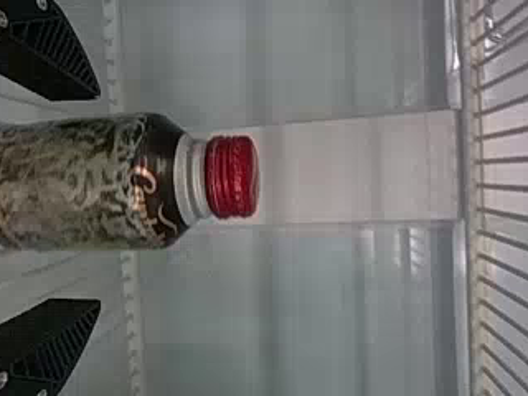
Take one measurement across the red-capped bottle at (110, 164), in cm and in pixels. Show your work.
Physical span: about 5.8 cm
Opposite edges: (110, 118), (112, 248)
Span in pixels = sqrt((112 - 110)^2 + (248 - 118)^2) = 130 px
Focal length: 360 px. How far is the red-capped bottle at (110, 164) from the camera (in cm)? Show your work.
Depth = focal length * physical span / span in pixels = 360 * 5.8 / 130 = 16.1 cm
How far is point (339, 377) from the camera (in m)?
0.314
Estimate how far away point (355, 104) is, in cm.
29.2
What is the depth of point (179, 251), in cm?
33.7
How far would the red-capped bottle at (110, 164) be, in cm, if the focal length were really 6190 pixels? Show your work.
Depth = focal length * physical span / span in pixels = 6190 * 5.8 / 130 = 276.2 cm
